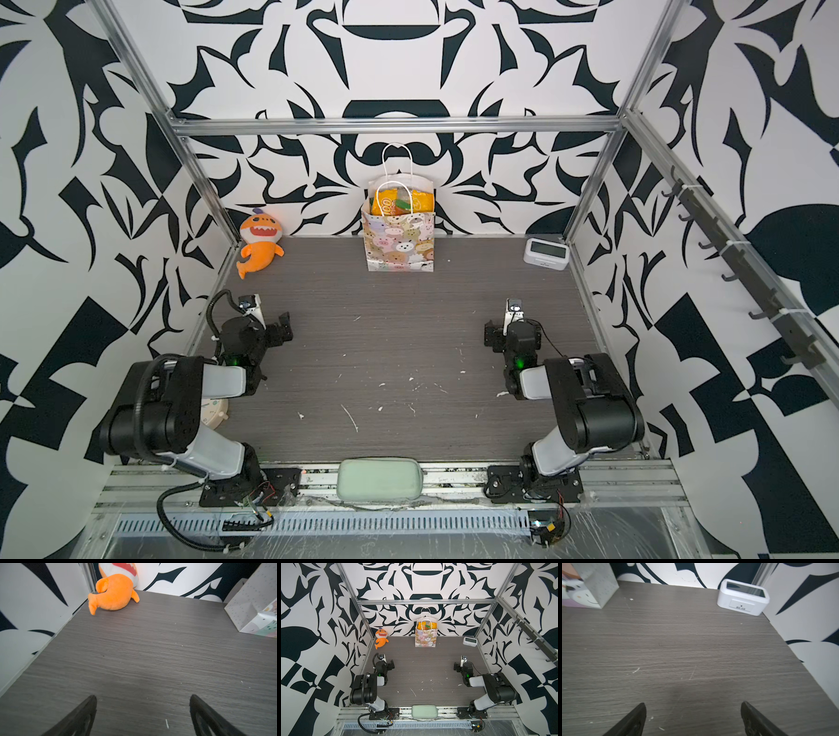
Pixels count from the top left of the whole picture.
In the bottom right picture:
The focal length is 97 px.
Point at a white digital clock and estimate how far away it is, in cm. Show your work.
Location: (743, 597)
Endpoints: (719, 591), (768, 603)
Apparent size = sqrt((768 - 719)^2 + (603 - 591)^2) = 50 px
Actual size: about 13.7 cm
Distance = focal length * actual size / apparent size = 97 * 13.7 / 50 = 26.6 cm
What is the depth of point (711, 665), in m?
0.178
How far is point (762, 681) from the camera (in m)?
0.172
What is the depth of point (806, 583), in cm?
25.9
